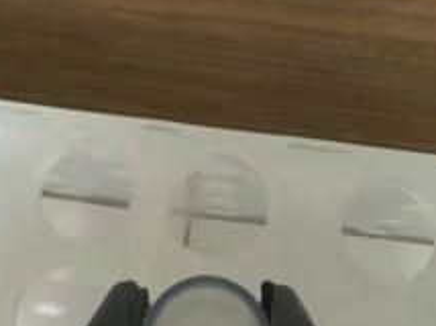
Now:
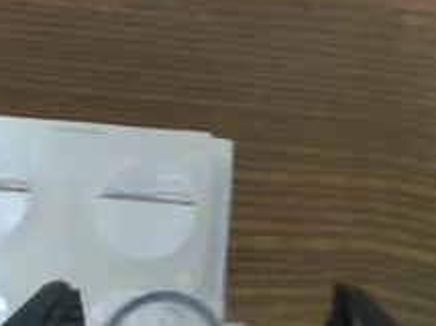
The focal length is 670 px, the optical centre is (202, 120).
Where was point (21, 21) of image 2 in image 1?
[282, 65]
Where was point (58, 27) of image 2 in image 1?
[318, 72]
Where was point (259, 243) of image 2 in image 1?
out of view
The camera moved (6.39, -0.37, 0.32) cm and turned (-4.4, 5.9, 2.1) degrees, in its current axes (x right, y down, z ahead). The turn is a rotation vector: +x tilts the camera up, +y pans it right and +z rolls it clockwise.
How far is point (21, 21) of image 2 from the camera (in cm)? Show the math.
Same point in image 1: (282, 65)
Lens distortion: small
Without the rotation = (282, 65) rotated by (4.4, -5.9, -2.1) degrees = (210, 12)
Shift in x = 210 - 21 = 189 px
Pixels from centre = 210 - 202 = 8 px
Depth = (focal length * move right - pixels from centre * move ahead) / shift = (670 * 6.39 - 8 * 0.32) / 189 = (4281.3 - 2.56) / 189 = 4278.74 / 189 = 22.6 cm
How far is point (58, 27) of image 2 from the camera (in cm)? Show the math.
Same point in image 1: (318, 72)
Lens distortion: small
Without the rotation = (318, 72) rotated by (4.4, -5.9, -2.1) degrees = (246, 18)
Shift in x = 246 - 58 = 188 px
Pixels from centre = 246 - 202 = 44 px
Depth = (focal length * move right - pixels from centre * move ahead) / shift = (670 * 6.39 - 44 * 0.32) / 188 = (4281.3 - 14.08) / 188 = 4267.22 / 188 = 22.7 cm
